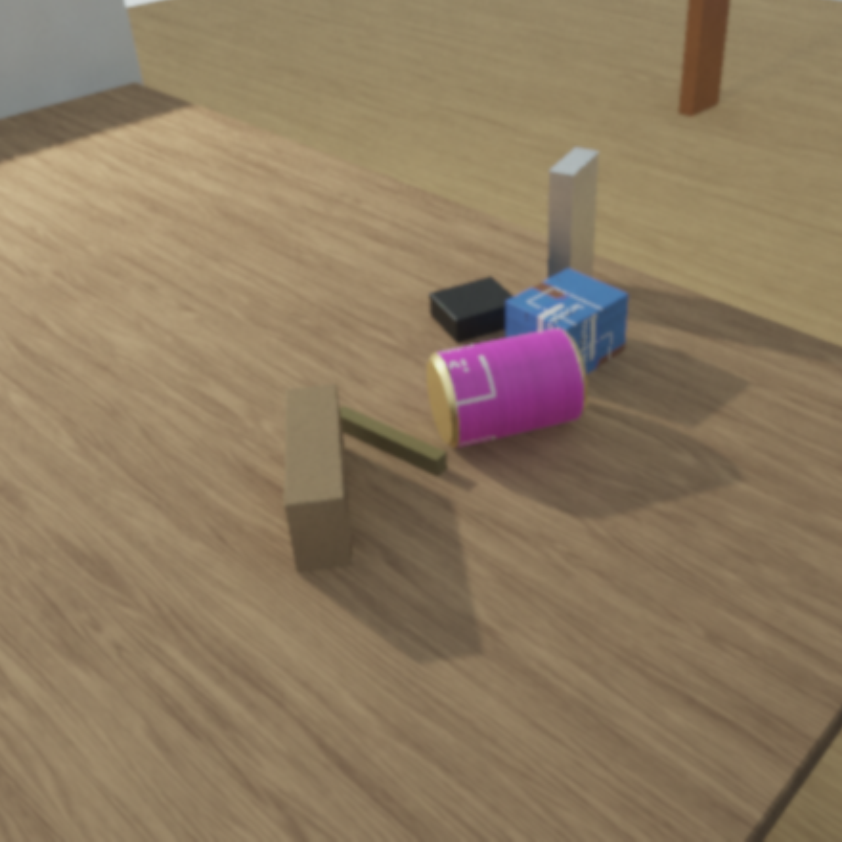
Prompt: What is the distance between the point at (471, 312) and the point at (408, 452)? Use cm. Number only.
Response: 18.7

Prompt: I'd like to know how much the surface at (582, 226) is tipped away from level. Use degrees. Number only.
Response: 90

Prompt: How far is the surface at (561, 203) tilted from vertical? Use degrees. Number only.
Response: 0

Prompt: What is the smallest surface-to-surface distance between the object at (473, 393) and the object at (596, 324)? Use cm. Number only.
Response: 0.6

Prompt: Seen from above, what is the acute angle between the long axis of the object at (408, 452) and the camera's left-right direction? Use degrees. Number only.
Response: 40

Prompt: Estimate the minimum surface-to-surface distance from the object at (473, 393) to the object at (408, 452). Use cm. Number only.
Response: 0.9

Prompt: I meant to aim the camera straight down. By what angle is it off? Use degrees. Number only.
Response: 53

